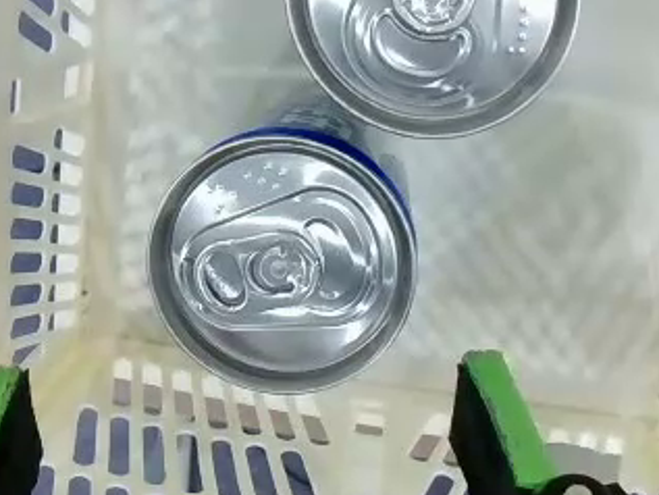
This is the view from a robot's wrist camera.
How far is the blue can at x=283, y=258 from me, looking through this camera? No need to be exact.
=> Roughly 14 cm.
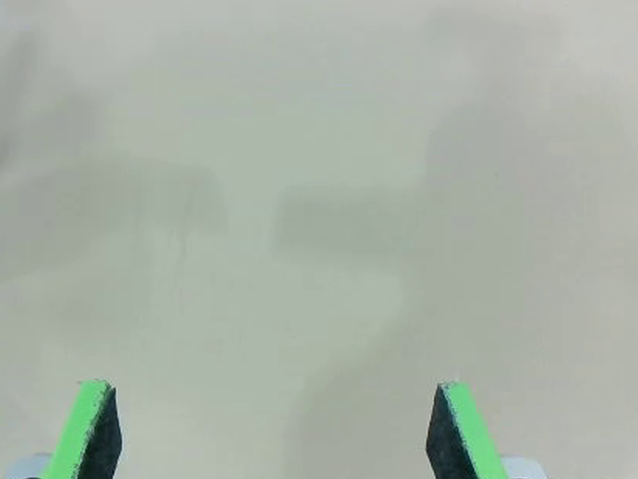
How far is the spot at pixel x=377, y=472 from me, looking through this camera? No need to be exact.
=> Roughly 30 cm.
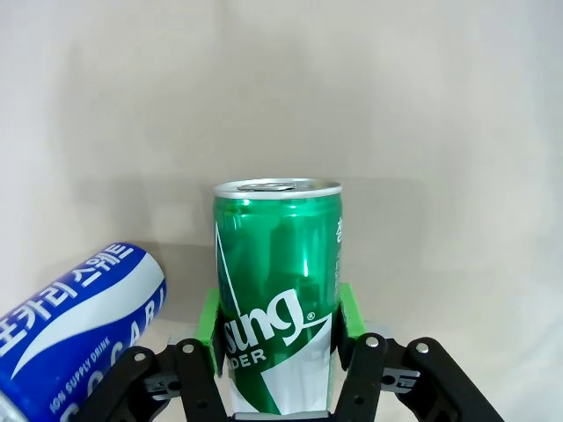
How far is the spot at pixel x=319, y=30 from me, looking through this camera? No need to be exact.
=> Roughly 15 cm.
